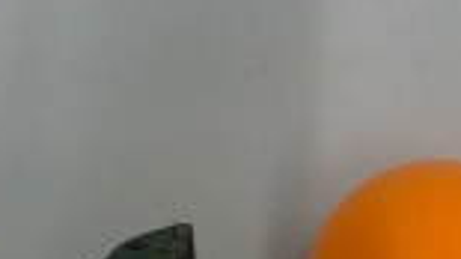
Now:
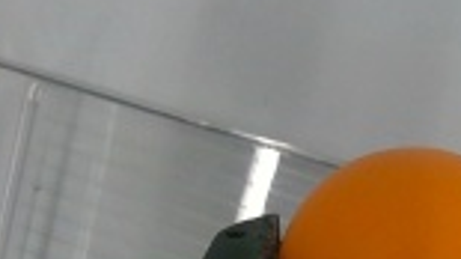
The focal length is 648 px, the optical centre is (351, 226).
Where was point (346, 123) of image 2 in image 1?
out of view
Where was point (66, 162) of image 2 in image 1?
out of view
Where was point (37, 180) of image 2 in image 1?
out of view
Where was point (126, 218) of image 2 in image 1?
out of view
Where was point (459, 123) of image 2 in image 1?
out of view
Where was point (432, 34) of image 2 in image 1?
out of view
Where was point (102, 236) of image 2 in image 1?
out of view
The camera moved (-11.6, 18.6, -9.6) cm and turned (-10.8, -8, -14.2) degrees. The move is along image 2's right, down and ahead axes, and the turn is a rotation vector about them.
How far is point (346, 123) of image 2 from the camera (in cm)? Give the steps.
Same point in image 1: out of view, so can't triangulate
Depth ≈ 26.8 cm
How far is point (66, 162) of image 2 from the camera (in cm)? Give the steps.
Same point in image 1: out of view, so can't triangulate
Depth ≈ 30.0 cm
